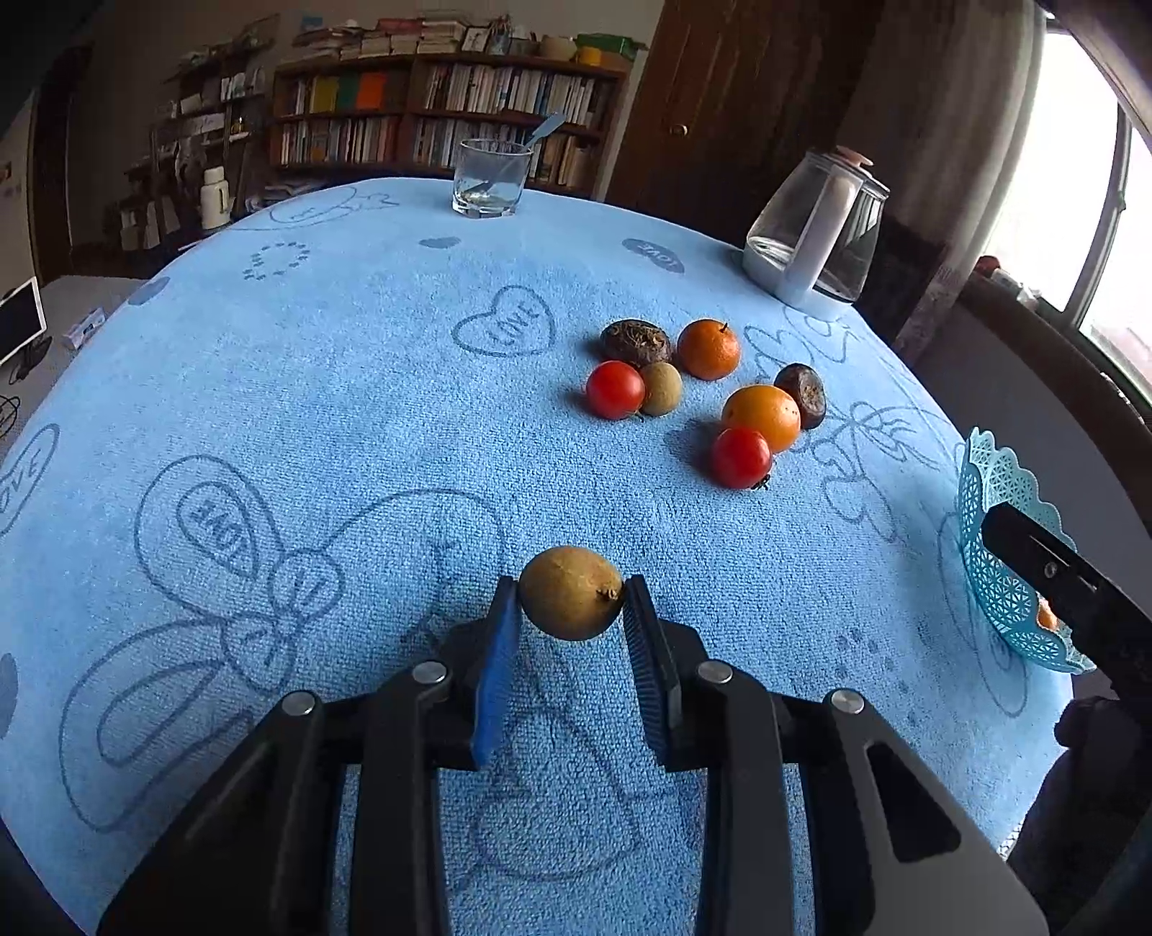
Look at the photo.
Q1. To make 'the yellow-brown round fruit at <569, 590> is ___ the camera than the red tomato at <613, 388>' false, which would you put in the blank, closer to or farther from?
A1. farther from

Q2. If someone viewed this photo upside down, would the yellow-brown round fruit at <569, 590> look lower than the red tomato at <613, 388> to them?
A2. no

